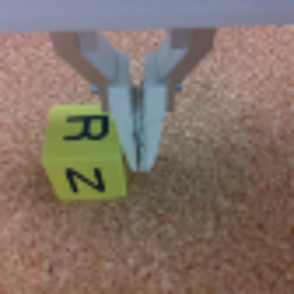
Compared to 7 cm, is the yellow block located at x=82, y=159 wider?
no

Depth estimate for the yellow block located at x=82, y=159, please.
~17.1 cm

